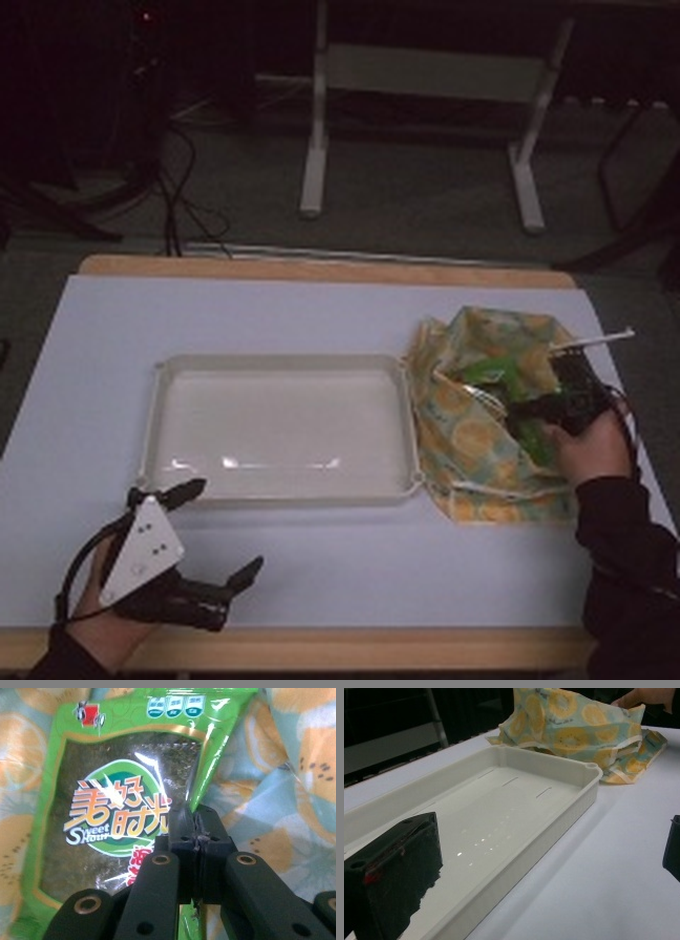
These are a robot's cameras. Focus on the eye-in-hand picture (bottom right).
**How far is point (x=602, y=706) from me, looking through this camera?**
31.1 centimetres.

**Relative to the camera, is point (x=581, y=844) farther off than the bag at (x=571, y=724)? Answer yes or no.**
No.

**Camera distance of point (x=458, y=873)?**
22.4 centimetres.

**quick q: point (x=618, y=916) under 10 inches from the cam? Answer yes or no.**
Yes.

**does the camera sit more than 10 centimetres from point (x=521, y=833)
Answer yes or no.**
Yes.

